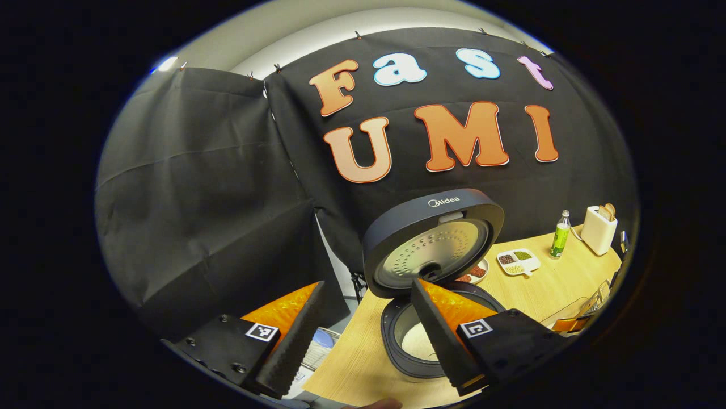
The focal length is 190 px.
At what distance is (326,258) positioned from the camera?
1051mm

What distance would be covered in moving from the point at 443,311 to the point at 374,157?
752 millimetres

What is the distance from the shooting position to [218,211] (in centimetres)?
46.9

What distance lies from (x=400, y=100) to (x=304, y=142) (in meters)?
0.559

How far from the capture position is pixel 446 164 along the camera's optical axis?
64.2 centimetres

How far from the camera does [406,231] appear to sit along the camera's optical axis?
203mm

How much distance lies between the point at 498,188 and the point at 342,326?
4.377ft

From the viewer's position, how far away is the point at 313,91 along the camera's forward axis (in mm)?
765

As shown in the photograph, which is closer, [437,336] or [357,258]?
[437,336]

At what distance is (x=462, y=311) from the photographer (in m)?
0.082

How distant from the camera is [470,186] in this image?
0.628 meters

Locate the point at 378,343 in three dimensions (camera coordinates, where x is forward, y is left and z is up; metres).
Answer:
(0.356, -0.037, -0.418)

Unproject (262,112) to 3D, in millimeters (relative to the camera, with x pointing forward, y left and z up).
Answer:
(770, 574, 606)

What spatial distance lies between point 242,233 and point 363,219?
58.3 cm

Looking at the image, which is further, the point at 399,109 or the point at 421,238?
the point at 399,109

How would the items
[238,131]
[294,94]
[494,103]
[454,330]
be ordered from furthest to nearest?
[294,94], [238,131], [494,103], [454,330]

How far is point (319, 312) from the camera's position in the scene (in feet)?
0.370

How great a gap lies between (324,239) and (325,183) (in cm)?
39.4

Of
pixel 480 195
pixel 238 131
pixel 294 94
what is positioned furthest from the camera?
pixel 294 94

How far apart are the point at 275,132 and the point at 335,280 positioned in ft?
3.669

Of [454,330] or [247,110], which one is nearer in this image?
[454,330]

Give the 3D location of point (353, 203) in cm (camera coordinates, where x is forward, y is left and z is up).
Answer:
(92.8, 5.4, 2.0)

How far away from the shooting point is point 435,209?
0.194 metres
